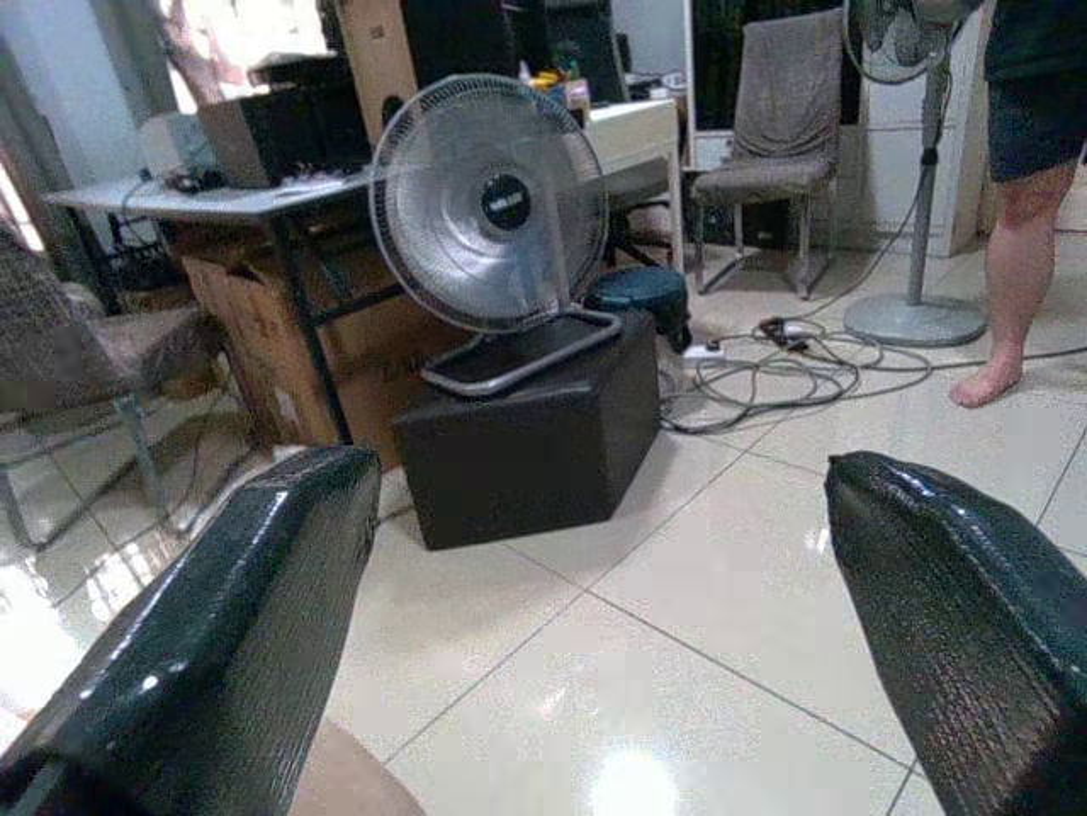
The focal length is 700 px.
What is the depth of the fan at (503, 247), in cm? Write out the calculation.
True size ≈ 50.8 cm
Edges: (447, 78), (544, 368)
Apparent size = √((544 − 447)² + (368 − 78)²) = 306 px
Depth = focal length × true size / apparent size = 700 × 50.8 / 306 = 116.2 cm
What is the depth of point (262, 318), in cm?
142.5
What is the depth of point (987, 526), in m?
0.074
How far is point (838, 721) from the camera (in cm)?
90.9
